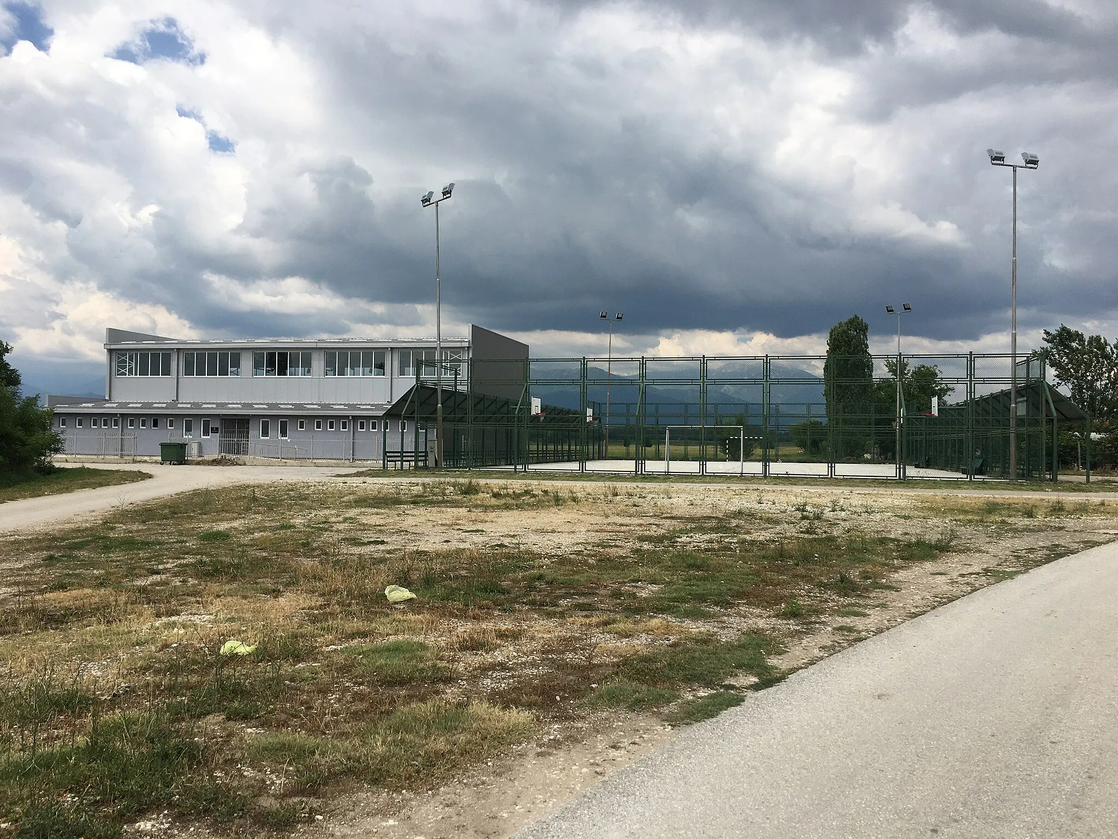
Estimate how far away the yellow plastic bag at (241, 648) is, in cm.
691.4
